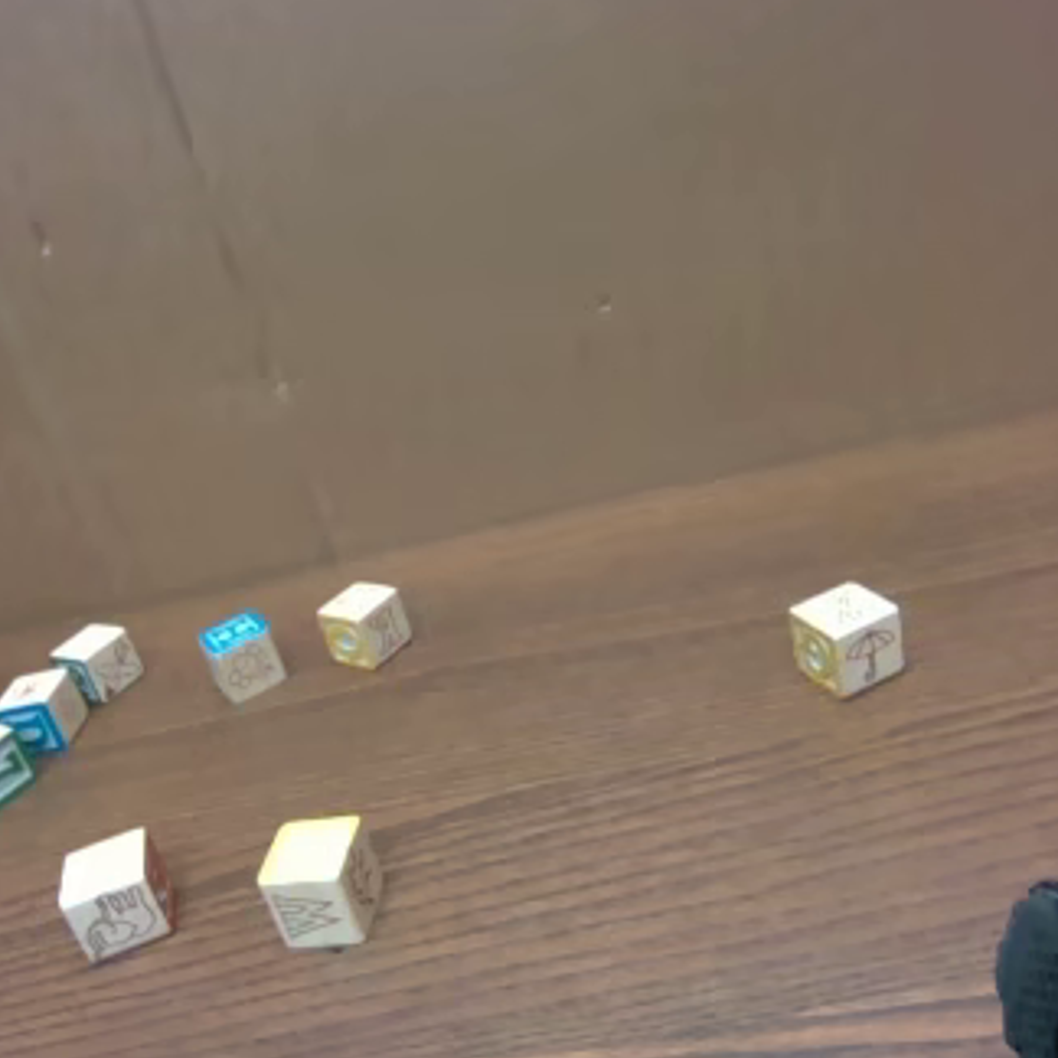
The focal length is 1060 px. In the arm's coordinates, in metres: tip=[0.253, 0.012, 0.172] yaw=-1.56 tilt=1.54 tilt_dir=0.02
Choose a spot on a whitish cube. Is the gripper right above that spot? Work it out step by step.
Whitish cube: at (364, 625)
Spot straight below the gripper: below the image
Offset right in the image: about -0.113 m
Offset up in the image: about 0.369 m
Image right, in the arm's axes = (cos(yaw), sin(yaw)) = (cos(-1.56), sin(-1.56)) = (0.011, -1.000)
Image up, in the arm's axes = (-sin(yaw), cos(yaw)) = (1.000, 0.011)
Move = offset right * image right + offset up * image up = -0.113 * (0.011, -1.000) + 0.369 * (1.000, 0.011) = (0.368, 0.117) m
Target = tip + move = (0.253, 0.012) + (0.368, 0.117) = (0.621, 0.129) m
Distance to move = sqrt(0.368^2 + 0.117^2) = 0.386 m
Lined up (within 0.02 m)? 0.386 >= 0.02, so no
